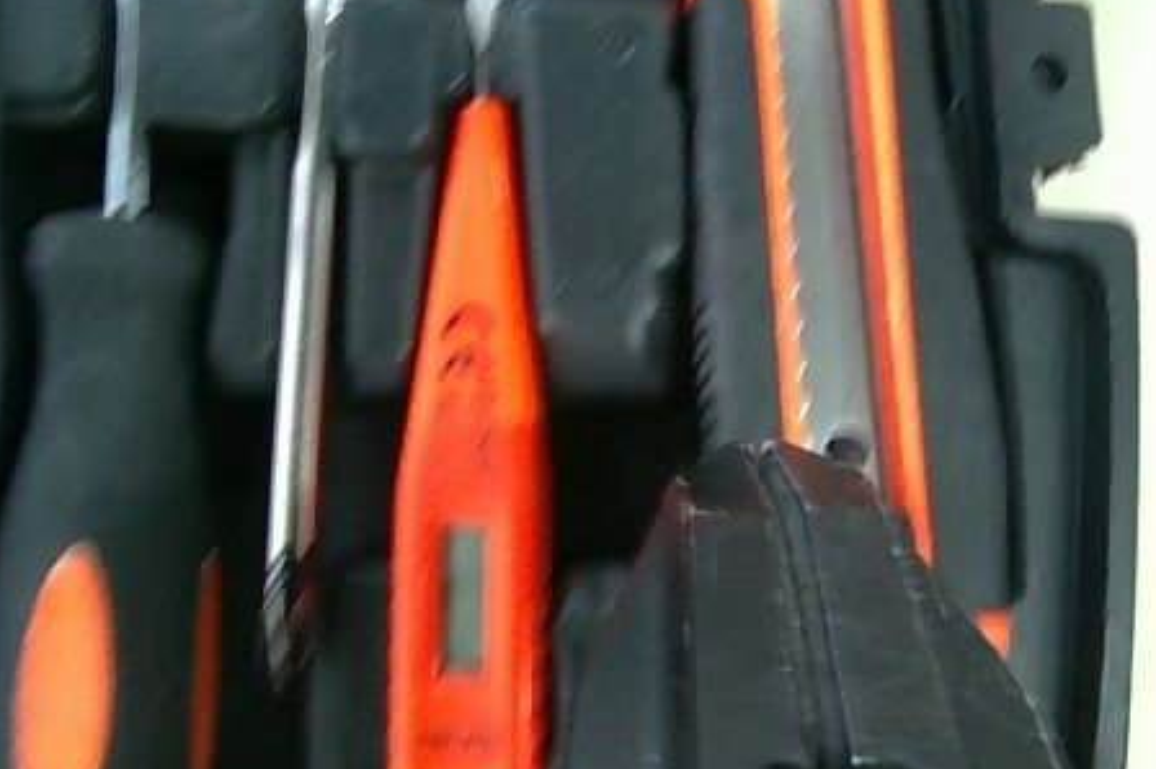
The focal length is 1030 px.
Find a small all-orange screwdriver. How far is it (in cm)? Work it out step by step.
Position in the image: (465, 553)
Edges: (398, 479), (547, 483)
Span in pixels = √((547 - 398)² + (483 - 479)²) = 149 px
True span ≈ 1.7 cm
Distance from the camera = focal length × true span / span in pixels = 1030 × 1.7 / 149 = 11.8 cm
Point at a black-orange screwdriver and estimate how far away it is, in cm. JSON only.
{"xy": [91, 659], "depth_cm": 10.6}
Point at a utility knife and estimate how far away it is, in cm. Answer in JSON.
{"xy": [821, 192], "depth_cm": 12.6}
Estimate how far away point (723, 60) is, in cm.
12.4
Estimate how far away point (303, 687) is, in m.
0.117
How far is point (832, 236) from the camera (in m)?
0.126
